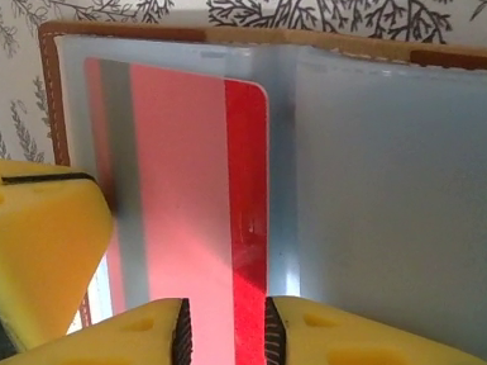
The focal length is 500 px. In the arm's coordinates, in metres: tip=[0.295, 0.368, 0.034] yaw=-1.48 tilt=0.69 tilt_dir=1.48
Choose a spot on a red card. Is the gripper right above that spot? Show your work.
Red card: at (181, 136)
Where the gripper would land: (256, 294)
Offset right in the image ≈ -0.020 m
Offset up in the image ≈ 0.029 m
Image right, in the arm's axes = (cos(yaw), sin(yaw)) = (cos(-1.48), sin(-1.48)) = (0.091, -0.996)
Image up, in the arm's axes = (-sin(yaw), cos(yaw)) = (0.996, 0.091)
Move = offset right * image right + offset up * image up = -0.020 * (0.091, -0.996) + 0.029 * (0.996, 0.091) = (0.027, 0.023) m
New position = tip + move = (0.295, 0.368) + (0.027, 0.023) = (0.322, 0.391) m
Distance to move = sqrt(0.027^2 + 0.023^2) = 0.035 m
Lined up (within 0.02 m)? 0.035 >= 0.02, so no
